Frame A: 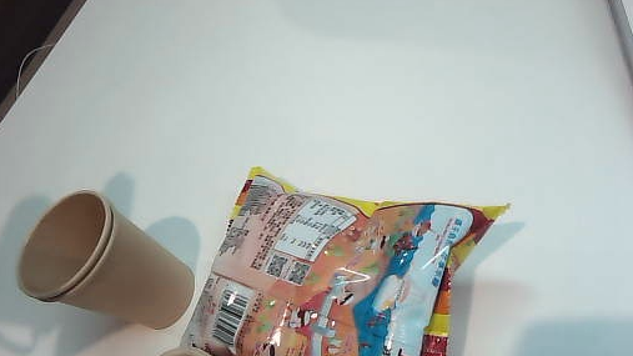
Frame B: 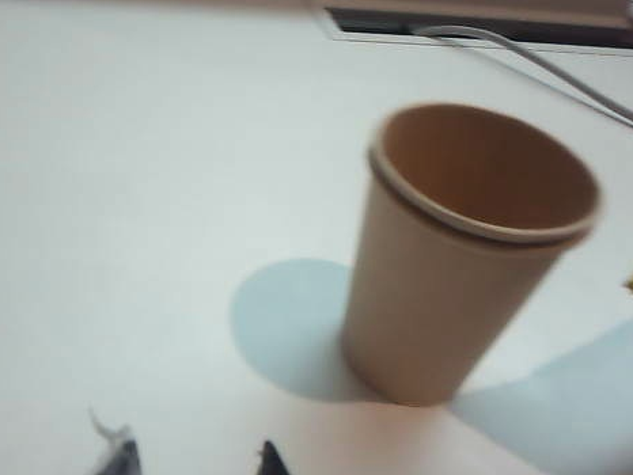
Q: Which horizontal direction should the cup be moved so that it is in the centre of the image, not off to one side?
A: left
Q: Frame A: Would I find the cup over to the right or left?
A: left
